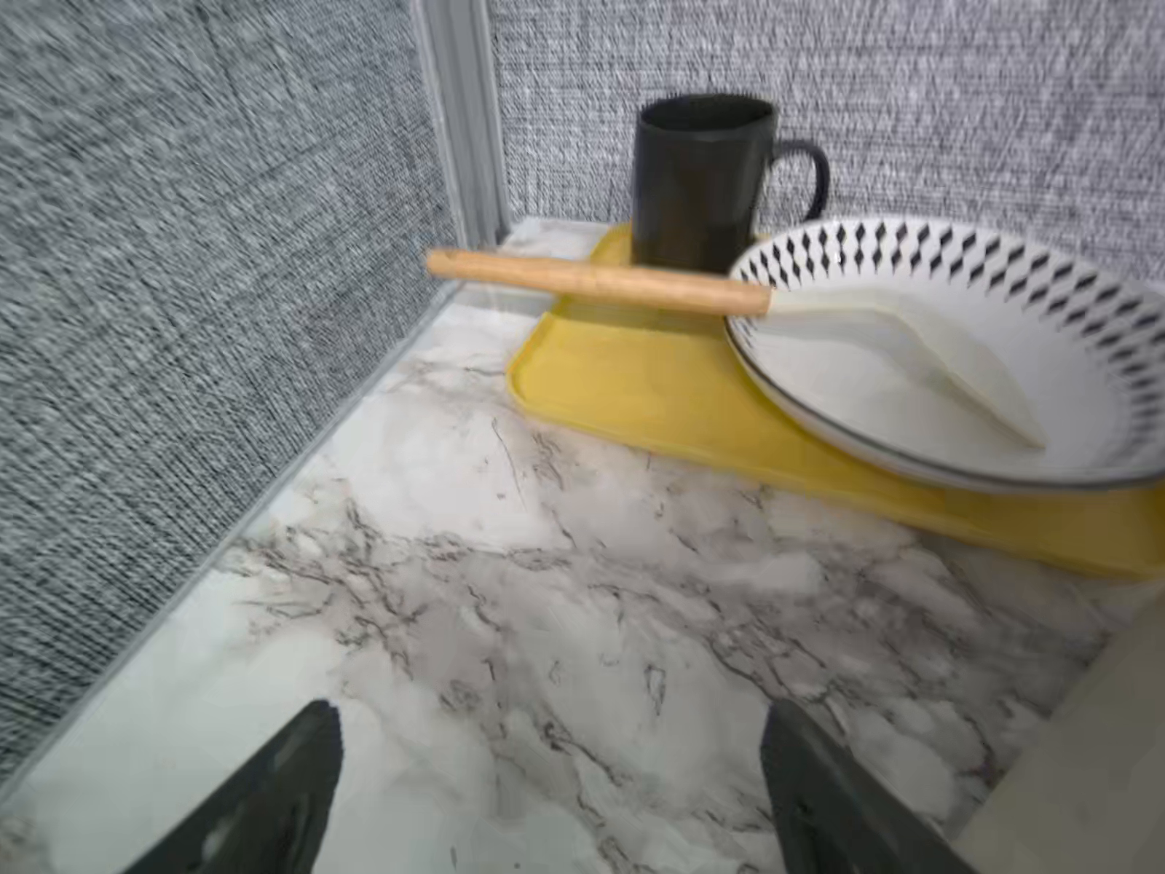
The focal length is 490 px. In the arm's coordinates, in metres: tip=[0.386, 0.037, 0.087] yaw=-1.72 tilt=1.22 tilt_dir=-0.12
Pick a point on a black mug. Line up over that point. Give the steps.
Black mug: at (697, 180)
Where the gripper would land: (558, 798)
Gap right in the picture: about 0.086 m
Gap up in the picture: about 0.256 m
Picture right, in the arm's axes = (cos(yaw), sin(yaw)) = (cos(-1.72), sin(-1.72)) = (-0.149, -0.989)
Picture up, in the arm's axes = (-sin(yaw), cos(yaw)) = (0.989, -0.149)
Move = gap right * picture right + gap up * picture up = 0.086 * (-0.149, -0.989) + 0.256 * (0.989, -0.149) = (0.240, -0.123) m
New position = tip + move = (0.386, 0.037) + (0.240, -0.123) = (0.626, -0.086) m
Length of the move = sqrt(0.240^2 + (-0.123)^2) = 0.270 m
Lined up before moving (within 0.02 m)? 0.270 >= 0.02, so no
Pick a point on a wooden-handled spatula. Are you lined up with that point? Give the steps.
Wooden-handled spatula: at (598, 277)
Where the gripper would land: (558, 798)
Gap right in the picture: about 0.028 m
Gap up in the picture: about 0.208 m
Picture right, in the arm's axes = (cos(yaw), sin(yaw)) = (cos(-1.72), sin(-1.72)) = (-0.149, -0.989)
Picture up, in the arm's axes = (-sin(yaw), cos(yaw)) = (0.989, -0.149)
Move = gap right * picture right + gap up * picture up = 0.028 * (-0.149, -0.989) + 0.208 * (0.989, -0.149) = (0.202, -0.059) m
New position = tip + move = (0.386, 0.037) + (0.202, -0.059) = (0.588, -0.022) m
Length of the move = sqrt(0.202^2 + (-0.059)^2) = 0.210 m
Lined up (within 0.02 m)? 0.210 >= 0.02, so no
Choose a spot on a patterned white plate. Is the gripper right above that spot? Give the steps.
Patterned white plate: at (1083, 382)
Where the gripper would land: (558, 798)
Gap right in the picture: about 0.250 m
Gap up in the picture: about 0.149 m
Picture right, in the arm's axes = (cos(yaw), sin(yaw)) = (cos(-1.72), sin(-1.72)) = (-0.149, -0.989)
Picture up, in the arm's axes = (-sin(yaw), cos(yaw)) = (0.989, -0.149)
Move = gap right * picture right + gap up * picture up = 0.250 * (-0.149, -0.989) + 0.149 * (0.989, -0.149) = (0.110, -0.269) m
New position = tip + move = (0.386, 0.037) + (0.110, -0.269) = (0.496, -0.232) m
Length of the move = sqrt(0.110^2 + (-0.269)^2) = 0.291 m
Lined up (within 0.02 m)? 0.291 >= 0.02, so no
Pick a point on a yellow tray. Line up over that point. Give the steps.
Yellow tray: at (643, 379)
Where the gripper would land: (558, 798)
Gap right in the picture: about 0.050 m
Gap up in the picture: about 0.173 m
Picture right, in the arm's axes = (cos(yaw), sin(yaw)) = (cos(-1.72), sin(-1.72)) = (-0.149, -0.989)
Picture up, in the arm's axes = (-sin(yaw), cos(yaw)) = (0.989, -0.149)
Move = gap right * picture right + gap up * picture up = 0.050 * (-0.149, -0.989) + 0.173 * (0.989, -0.149) = (0.164, -0.075) m
New position = tip + move = (0.386, 0.037) + (0.164, -0.075) = (0.550, -0.038) m
Length of the move = sqrt(0.164^2 + (-0.075)^2) = 0.180 m
Lined up before moving (within 0.02 m)? 0.180 >= 0.02, so no
